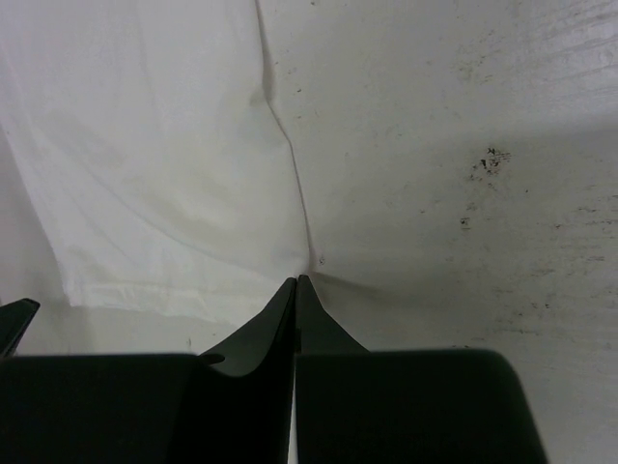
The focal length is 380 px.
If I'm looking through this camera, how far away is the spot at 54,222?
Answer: 34.2cm.
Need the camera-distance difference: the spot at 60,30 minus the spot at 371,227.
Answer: 11.4cm.
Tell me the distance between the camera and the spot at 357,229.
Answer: 13.5cm.
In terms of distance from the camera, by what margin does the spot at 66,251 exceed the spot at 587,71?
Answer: 25.6cm.
